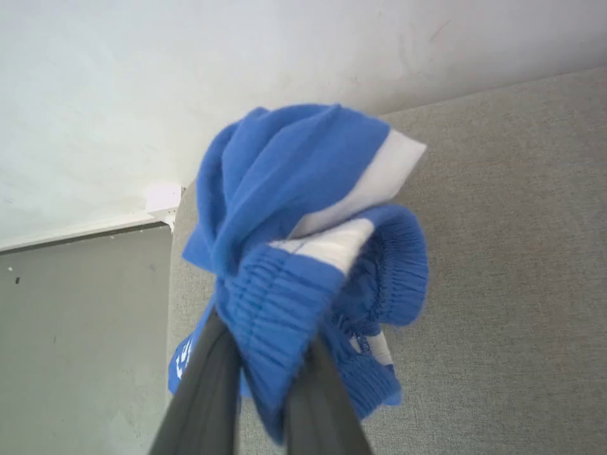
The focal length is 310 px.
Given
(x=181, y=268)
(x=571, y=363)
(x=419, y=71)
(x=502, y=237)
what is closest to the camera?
(x=571, y=363)

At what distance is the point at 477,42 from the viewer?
1.186 feet

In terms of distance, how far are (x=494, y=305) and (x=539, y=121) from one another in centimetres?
17.4

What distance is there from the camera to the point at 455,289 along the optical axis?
258 millimetres

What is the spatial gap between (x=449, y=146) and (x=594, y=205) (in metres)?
0.118

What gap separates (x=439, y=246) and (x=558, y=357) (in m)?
0.108

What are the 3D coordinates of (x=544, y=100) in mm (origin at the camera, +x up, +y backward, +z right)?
(117, -295, 221)

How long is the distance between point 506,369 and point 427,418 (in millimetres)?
66

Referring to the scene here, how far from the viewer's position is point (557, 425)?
0.215 m

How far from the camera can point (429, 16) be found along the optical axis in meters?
0.326

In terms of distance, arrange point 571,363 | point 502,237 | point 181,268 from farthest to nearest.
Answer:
1. point 181,268
2. point 502,237
3. point 571,363

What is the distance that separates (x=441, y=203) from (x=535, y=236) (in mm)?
72

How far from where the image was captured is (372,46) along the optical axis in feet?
1.166

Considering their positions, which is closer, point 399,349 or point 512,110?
point 399,349

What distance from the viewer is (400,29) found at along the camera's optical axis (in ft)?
1.107

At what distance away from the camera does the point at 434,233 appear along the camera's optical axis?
0.278 m

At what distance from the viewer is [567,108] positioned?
287mm

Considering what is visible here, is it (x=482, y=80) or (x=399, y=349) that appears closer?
(x=399, y=349)

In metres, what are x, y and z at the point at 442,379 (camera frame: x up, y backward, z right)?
(-0.113, -0.241, 0.103)

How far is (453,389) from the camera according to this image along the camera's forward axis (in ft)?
0.779

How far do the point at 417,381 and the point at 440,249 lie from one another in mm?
105

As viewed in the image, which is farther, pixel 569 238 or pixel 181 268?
pixel 181 268

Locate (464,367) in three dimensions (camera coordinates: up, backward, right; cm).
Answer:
(-10.3, -24.0, 11.8)
